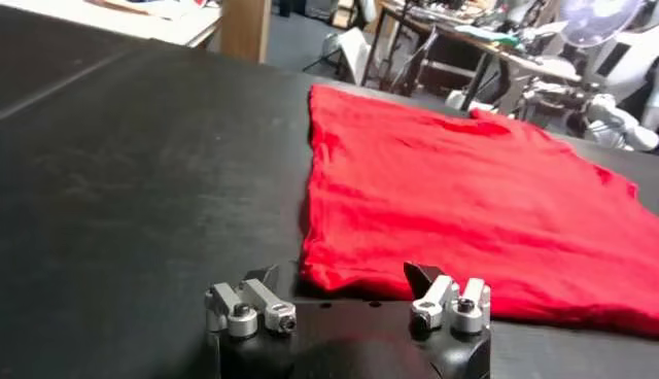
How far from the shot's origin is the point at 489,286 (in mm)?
270

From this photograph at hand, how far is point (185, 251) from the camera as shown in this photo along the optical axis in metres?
0.237

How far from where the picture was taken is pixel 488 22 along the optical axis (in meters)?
2.774

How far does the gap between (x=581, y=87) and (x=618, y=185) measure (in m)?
1.389

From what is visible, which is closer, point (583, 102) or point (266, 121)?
point (266, 121)

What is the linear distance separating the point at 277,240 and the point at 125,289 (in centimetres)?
10.7

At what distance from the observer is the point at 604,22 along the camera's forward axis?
1.417 meters

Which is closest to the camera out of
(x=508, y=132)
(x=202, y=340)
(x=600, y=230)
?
(x=202, y=340)

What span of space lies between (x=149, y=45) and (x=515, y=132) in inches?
25.95

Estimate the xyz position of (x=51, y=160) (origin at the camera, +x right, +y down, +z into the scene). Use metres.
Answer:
(-0.232, -0.029, 0.281)

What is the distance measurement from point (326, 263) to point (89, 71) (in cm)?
41.5

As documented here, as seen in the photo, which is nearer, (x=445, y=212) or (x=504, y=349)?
(x=504, y=349)

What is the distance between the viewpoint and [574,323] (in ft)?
0.902

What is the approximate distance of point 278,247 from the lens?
26.3 centimetres

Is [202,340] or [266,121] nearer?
[202,340]

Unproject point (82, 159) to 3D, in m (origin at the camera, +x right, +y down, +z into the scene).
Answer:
(-0.213, -0.031, 0.291)

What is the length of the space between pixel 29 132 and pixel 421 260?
0.365m

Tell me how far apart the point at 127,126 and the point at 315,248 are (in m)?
0.249

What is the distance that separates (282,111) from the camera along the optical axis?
47.5 centimetres

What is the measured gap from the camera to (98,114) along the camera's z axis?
0.356 m

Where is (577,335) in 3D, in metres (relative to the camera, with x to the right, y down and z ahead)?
(0.196, 0.111, 0.265)

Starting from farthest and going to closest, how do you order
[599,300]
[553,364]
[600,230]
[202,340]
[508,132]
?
1. [508,132]
2. [600,230]
3. [599,300]
4. [553,364]
5. [202,340]

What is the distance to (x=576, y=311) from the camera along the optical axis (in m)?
0.271
